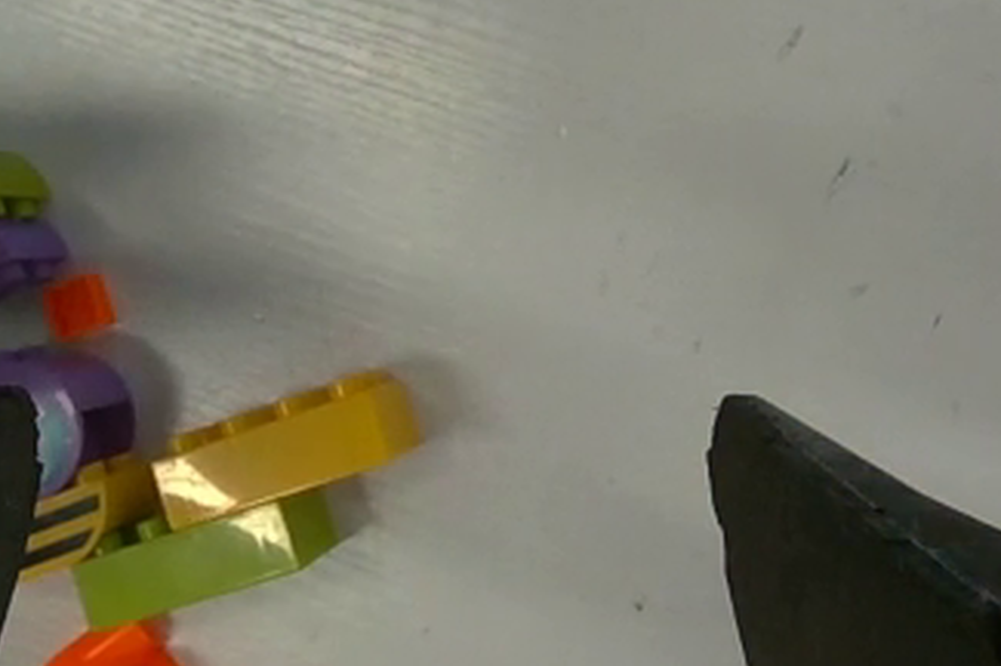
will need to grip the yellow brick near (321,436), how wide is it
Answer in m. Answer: approx. 0.023m
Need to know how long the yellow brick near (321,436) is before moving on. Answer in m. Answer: approx. 0.069m
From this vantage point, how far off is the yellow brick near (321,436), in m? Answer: approx. 0.307m
